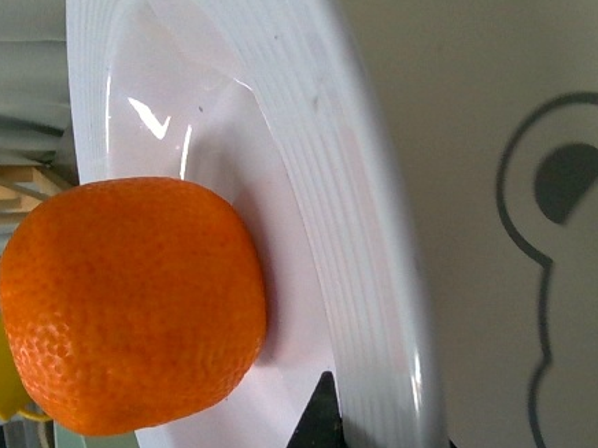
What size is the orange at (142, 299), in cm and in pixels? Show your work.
True size ~ 6.4 cm
Edges: (7, 332), (260, 271)
Size in pixels = sqrt((260 - 7)**2 + (332 - 271)**2) = 260 px
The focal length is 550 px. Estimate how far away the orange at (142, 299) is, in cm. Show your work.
Depth = focal length * true size / size in pixels = 550 * 6.4 / 260 = 13.5 cm
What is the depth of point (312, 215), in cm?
7.5
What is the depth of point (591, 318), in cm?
10.4
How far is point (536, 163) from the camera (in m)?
0.110
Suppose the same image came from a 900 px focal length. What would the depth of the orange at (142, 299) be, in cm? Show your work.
Depth = focal length * true size / size in pixels = 900 * 6.4 / 260 = 22.2 cm
